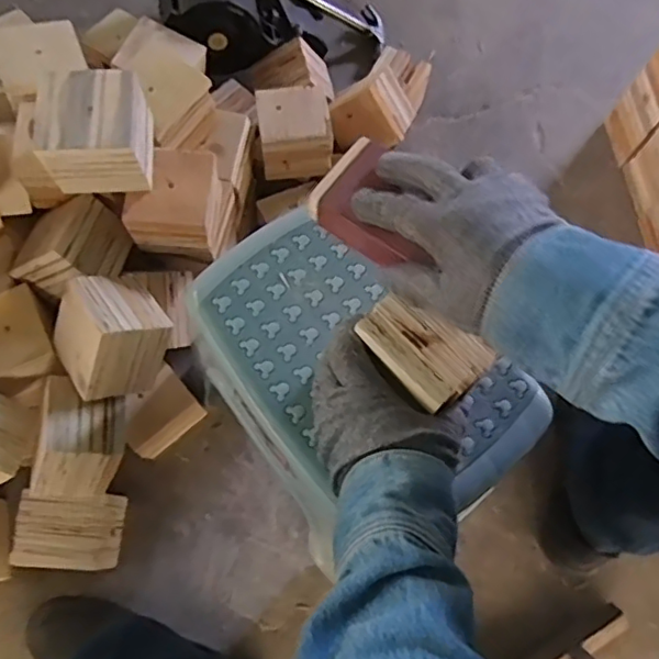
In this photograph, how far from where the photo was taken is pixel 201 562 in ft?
2.559

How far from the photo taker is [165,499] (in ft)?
2.638

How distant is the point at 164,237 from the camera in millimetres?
695

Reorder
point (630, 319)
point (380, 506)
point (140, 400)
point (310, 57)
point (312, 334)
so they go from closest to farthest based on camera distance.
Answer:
point (630, 319)
point (380, 506)
point (312, 334)
point (140, 400)
point (310, 57)

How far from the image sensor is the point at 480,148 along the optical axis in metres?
1.030

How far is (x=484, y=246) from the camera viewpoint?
0.378 metres

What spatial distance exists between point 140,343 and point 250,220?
0.309 meters

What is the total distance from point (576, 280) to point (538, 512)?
1.735 ft

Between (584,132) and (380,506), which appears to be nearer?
(380,506)

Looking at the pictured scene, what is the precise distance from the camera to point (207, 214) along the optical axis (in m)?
0.681

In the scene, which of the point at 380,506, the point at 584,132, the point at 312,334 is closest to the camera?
the point at 380,506

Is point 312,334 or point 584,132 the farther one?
point 584,132

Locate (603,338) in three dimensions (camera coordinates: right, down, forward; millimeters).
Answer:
(153, 5, 344)

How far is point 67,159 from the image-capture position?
1.984ft

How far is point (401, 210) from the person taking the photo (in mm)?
417

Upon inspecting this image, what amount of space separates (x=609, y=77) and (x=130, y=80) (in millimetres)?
830

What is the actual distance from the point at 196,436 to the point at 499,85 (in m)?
0.777

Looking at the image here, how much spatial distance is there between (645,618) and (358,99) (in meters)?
0.760

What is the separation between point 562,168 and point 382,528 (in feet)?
2.821

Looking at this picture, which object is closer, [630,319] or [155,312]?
[630,319]

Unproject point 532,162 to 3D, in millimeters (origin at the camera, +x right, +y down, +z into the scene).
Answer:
(341, -282, 1038)

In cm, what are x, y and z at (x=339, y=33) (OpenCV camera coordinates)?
(1.8, -50.0, 104.1)

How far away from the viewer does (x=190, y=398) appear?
0.761m
